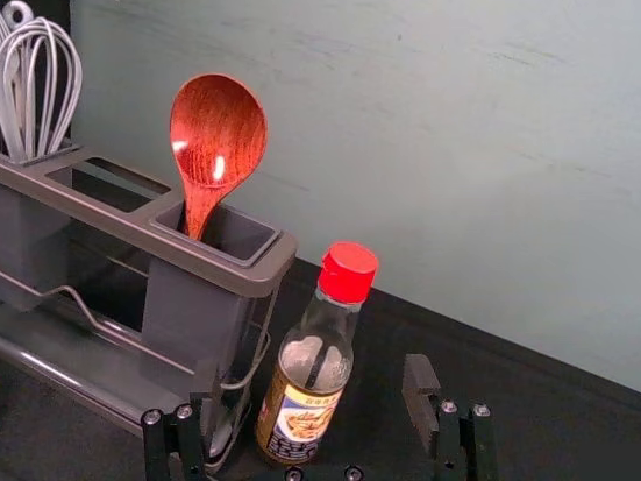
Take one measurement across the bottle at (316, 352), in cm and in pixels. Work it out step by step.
True size: about 4.6 cm
Endpoints: (283, 340), (351, 365)
Size in the image = sqrt((351 - 283)^2 + (365 - 340)^2) = 72 px
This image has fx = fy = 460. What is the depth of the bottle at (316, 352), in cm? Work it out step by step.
Distance = focal length * true size / size in the image = 460 * 4.6 / 72 = 29.4 cm
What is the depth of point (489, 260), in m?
0.809
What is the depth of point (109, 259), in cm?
47.5
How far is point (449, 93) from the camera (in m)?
0.726
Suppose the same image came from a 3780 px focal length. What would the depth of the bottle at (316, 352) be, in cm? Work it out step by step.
Distance = focal length * true size / size in the image = 3780 * 4.6 / 72 = 241.5 cm
